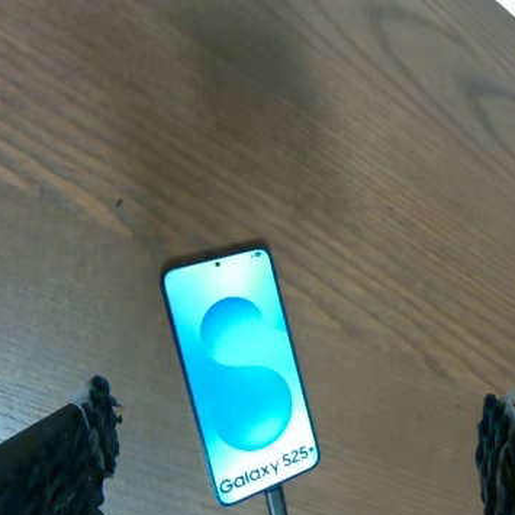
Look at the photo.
1. lateral delta fingertips to the phone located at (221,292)
Measure in m. Use signs: + is right.
-0.05
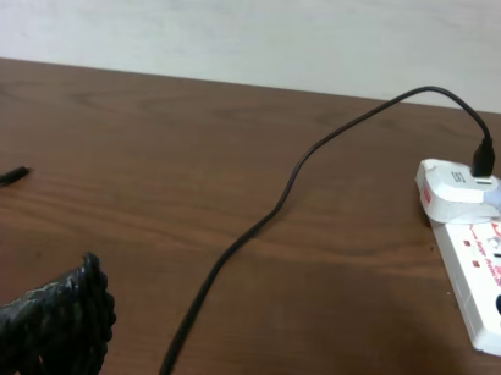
2. lateral delta fingertips to the white adapter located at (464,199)
Measure in m. Positive means right.
0.13
